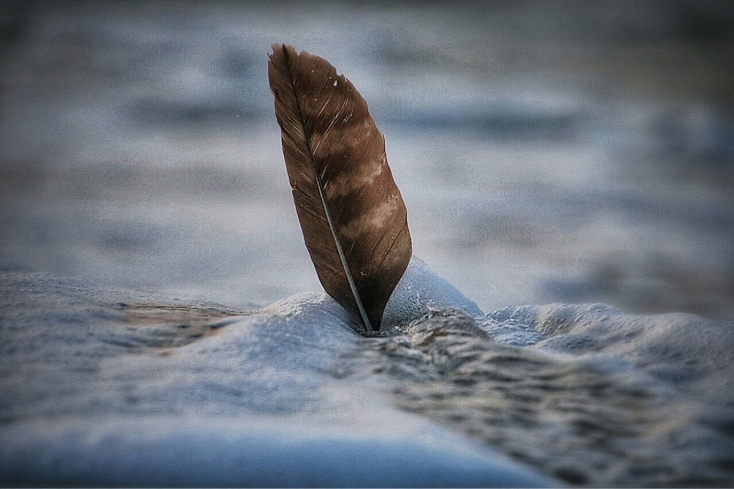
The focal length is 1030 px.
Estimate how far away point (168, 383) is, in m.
0.381
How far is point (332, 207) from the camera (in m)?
0.456
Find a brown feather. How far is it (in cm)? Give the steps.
Pixel: (340, 183)
Edge pixels: (290, 47), (378, 328)
Apparent size = √((378 − 290)² + (328 − 47)²) = 294 px
Physical size ≈ 13.0 cm
Depth = focal length × physical size ÷ apparent size = 1030 × 13.0 ÷ 294 = 45.5 cm
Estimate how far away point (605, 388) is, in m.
0.382
